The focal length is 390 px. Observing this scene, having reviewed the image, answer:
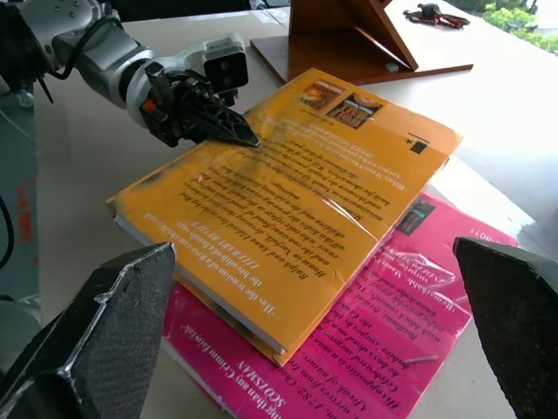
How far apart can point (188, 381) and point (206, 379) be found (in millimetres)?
42

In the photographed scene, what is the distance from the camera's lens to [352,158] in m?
0.296

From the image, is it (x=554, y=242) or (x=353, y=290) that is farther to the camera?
(x=554, y=242)

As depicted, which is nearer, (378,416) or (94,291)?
(94,291)

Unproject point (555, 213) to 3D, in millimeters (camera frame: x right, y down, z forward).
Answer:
(273, 4, 380)

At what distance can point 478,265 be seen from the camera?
9.0cm

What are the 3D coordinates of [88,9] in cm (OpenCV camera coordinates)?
(-16.4, -17.2, 33.1)

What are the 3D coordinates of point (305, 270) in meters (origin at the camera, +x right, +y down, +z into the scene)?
(0.015, 0.035, 0.226)

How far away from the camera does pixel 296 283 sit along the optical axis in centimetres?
22.0

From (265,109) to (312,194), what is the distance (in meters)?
0.106

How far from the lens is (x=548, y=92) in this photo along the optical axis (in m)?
0.567

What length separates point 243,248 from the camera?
23.5 cm

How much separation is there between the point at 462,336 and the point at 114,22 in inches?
14.81

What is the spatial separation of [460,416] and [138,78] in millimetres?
327

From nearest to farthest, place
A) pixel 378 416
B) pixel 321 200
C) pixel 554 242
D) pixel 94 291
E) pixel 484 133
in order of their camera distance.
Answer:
pixel 94 291
pixel 378 416
pixel 321 200
pixel 554 242
pixel 484 133

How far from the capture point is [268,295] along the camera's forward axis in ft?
0.704

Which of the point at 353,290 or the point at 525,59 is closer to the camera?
the point at 353,290

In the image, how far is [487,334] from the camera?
0.086m

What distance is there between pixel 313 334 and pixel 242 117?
0.172 metres

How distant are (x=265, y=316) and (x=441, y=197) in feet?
0.828

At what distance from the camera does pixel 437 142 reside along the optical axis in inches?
12.27

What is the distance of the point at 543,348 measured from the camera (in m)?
0.067

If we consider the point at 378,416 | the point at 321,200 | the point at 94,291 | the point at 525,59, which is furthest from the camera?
the point at 525,59
